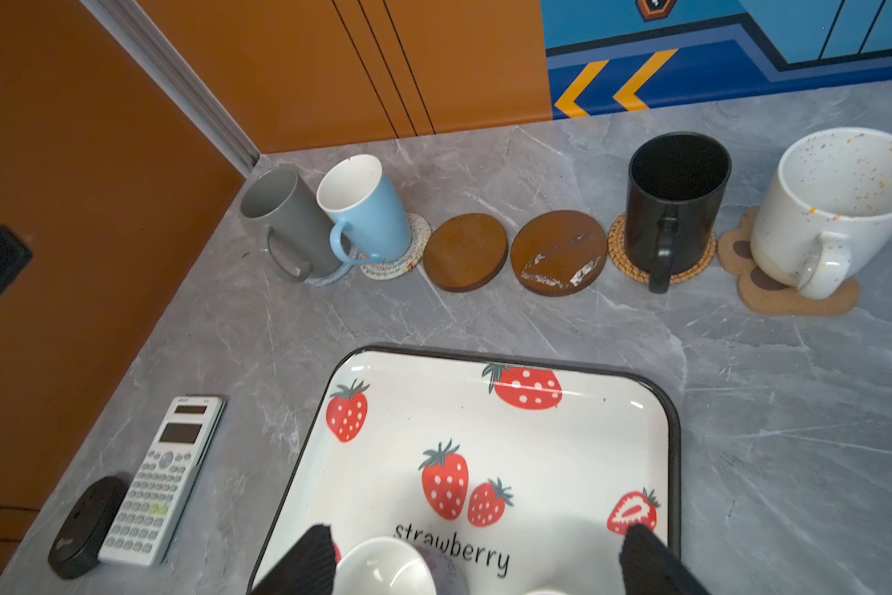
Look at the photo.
Q1. How far do I shift left or right to line up with the tray near <577, 450>?
A1. About 3.4 inches right.

Q2. Is the gripper going to be short of the tray near <577, 450> even after moving 4 inches in the direction it points?
A2. Yep

